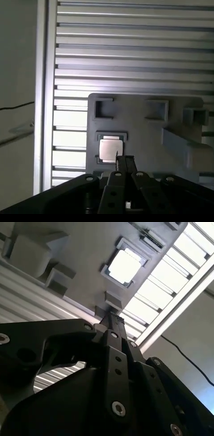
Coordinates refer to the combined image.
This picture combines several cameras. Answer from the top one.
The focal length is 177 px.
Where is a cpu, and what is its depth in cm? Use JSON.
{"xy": [109, 150], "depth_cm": 32.0}
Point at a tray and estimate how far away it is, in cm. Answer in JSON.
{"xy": [146, 138], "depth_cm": 33.3}
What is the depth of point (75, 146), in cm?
34.4
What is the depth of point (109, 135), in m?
0.323
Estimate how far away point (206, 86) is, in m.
0.335
